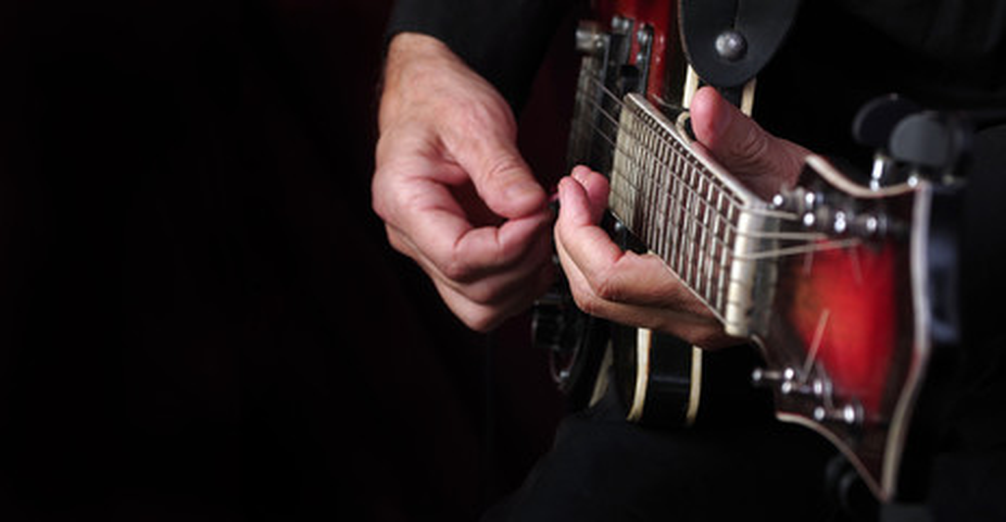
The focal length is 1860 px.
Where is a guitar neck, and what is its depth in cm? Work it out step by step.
Pixel: (689, 214)
Edges: (620, 112), (757, 320)
Apparent size = sqrt((757 - 620)**2 + (320 - 112)**2) = 249 px
Actual size ~ 9.0 cm
Distance from the camera = focal length * actual size / apparent size = 1860 * 9.0 / 249 = 67.2 cm
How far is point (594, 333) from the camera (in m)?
0.902
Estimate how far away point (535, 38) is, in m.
0.981
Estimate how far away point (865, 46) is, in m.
0.797
